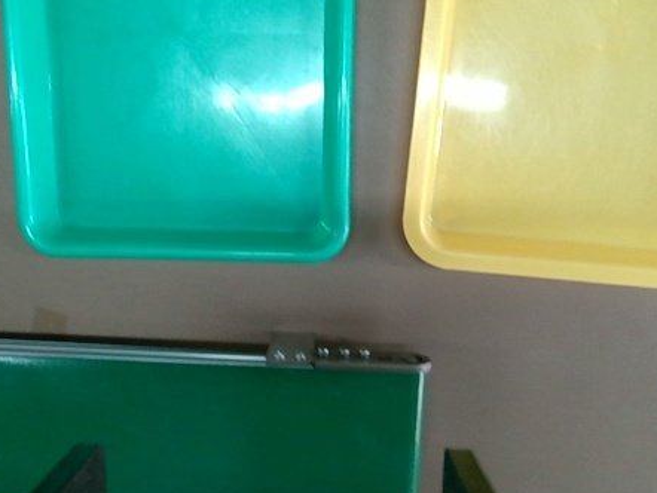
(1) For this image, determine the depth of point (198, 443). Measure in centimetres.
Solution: Roughly 41.2 cm
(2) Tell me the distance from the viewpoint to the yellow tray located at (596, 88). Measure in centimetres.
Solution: Roughly 42.6 cm
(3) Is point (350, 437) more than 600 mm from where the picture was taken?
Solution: No
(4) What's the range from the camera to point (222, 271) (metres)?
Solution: Roughly 0.462 m
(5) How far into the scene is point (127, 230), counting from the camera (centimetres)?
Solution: Roughly 45.3 cm
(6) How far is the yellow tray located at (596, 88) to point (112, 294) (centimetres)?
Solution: Roughly 40.8 cm
